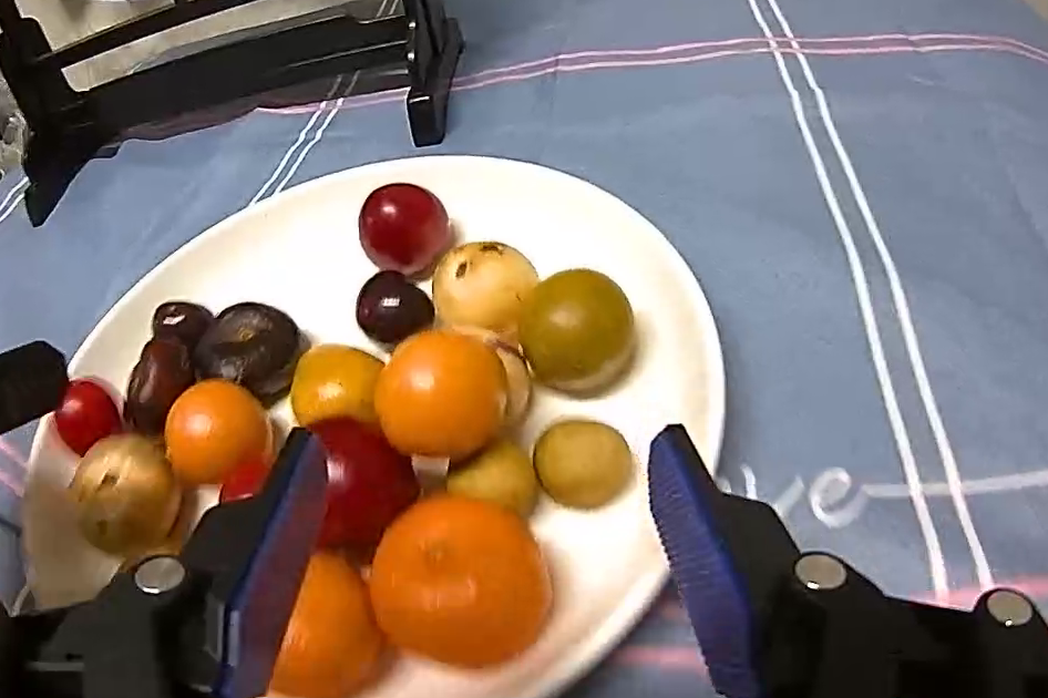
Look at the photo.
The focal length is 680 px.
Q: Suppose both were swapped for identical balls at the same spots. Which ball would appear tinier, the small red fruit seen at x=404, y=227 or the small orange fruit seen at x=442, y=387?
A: The small red fruit.
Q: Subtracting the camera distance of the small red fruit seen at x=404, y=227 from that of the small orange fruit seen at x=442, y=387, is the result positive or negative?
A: Negative.
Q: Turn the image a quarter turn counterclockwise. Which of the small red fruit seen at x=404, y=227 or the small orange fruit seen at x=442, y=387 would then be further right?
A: The small orange fruit.
